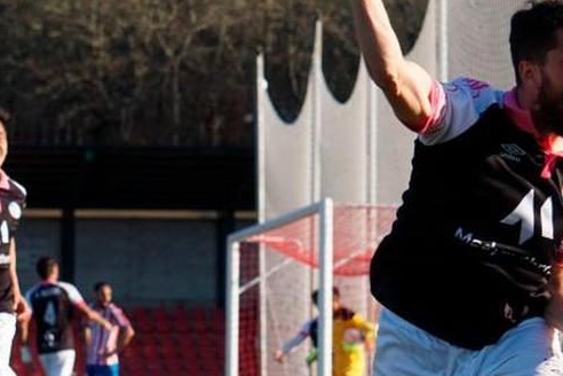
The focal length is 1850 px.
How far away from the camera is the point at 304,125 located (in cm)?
3071

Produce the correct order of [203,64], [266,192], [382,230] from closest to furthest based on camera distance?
1. [382,230]
2. [266,192]
3. [203,64]

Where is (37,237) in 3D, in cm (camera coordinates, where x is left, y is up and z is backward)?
(639, -130, -4813)

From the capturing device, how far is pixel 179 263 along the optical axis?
48.9 metres

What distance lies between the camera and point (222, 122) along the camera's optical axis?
6615cm

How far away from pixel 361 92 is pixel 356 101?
1.72 feet

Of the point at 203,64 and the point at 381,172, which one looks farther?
the point at 203,64

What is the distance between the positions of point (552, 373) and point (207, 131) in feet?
198

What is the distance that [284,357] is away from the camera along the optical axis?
25.7m

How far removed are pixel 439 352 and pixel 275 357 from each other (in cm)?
2166

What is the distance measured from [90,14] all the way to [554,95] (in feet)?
187

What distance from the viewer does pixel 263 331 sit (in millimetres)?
28990

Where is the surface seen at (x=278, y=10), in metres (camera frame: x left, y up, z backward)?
(0.10, 5.98, -62.68)

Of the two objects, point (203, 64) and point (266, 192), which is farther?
point (203, 64)

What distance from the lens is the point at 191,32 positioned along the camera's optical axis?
205ft

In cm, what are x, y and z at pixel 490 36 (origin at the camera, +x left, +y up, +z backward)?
(-232, 169, -2075)

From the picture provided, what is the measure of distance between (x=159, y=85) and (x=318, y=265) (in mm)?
42032

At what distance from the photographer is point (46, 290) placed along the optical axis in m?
23.3

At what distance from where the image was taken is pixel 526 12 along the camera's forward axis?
5877 mm

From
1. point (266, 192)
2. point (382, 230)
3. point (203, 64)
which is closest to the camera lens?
point (382, 230)

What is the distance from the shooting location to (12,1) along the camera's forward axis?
222 feet

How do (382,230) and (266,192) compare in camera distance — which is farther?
(266,192)

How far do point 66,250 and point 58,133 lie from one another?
2332cm
